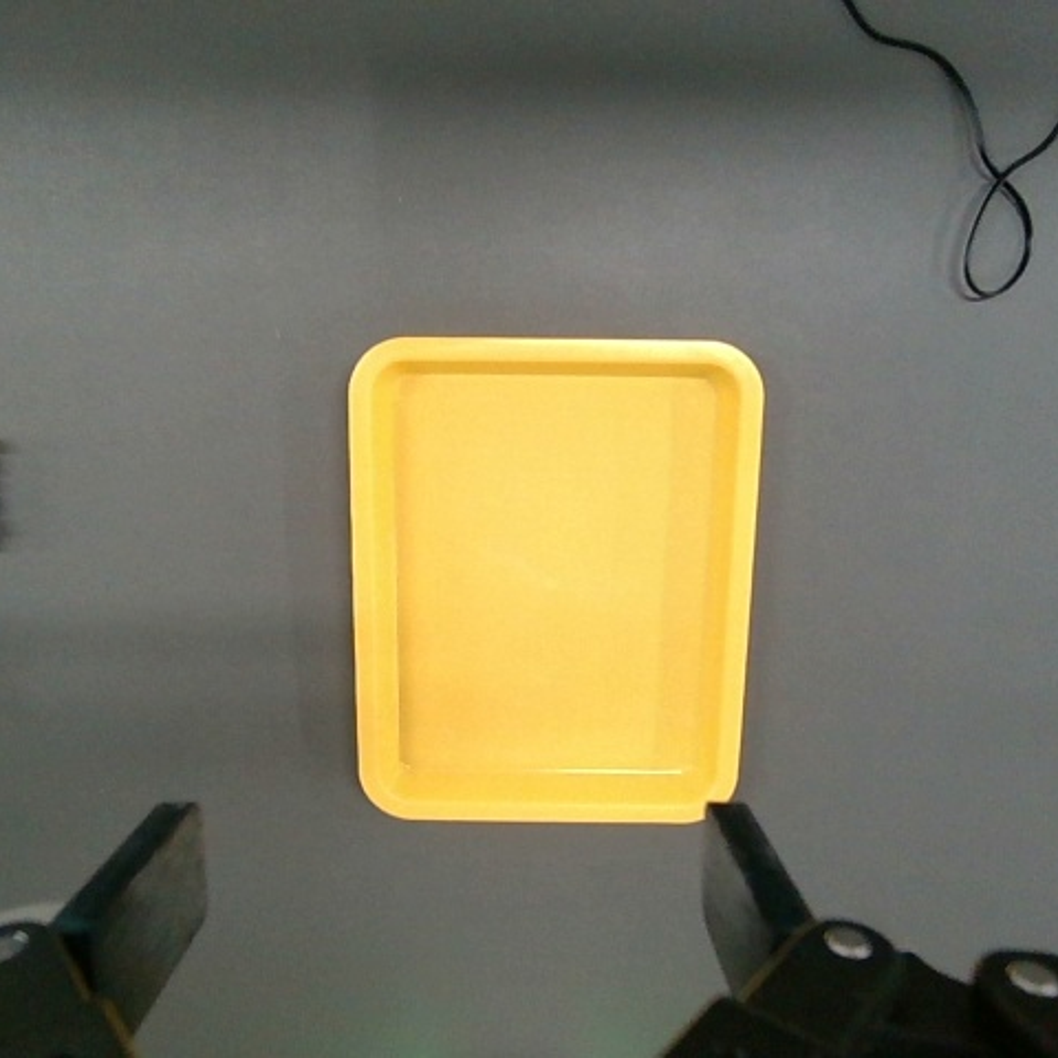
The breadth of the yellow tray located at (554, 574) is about 11in.
